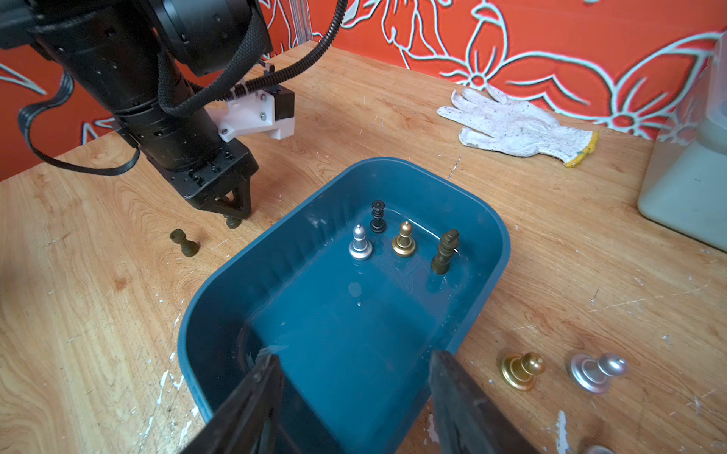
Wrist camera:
How far is the spot at <509, 205> from me, looking through this camera in cm? -> 31.0 centimetres.
What's the distance to the teal storage box near <298, 252> from the camera position in cm? -> 26.0 centimetres.
How much distance lies between the spot at <171, 204> and the teal storage box near <298, 252>, point to point in cm? -> 22.2 centimetres.
Distance of the spot at <609, 65> from the lens in cm? -> 37.6 centimetres.
The spot at <193, 340> nearer to the lens than the spot at <461, 32>? Write 1 for yes and 0 for no. -> 1
Straight-line distance, the spot at <619, 60> to the spot at <589, 83> in cm? -> 3.8 centimetres.
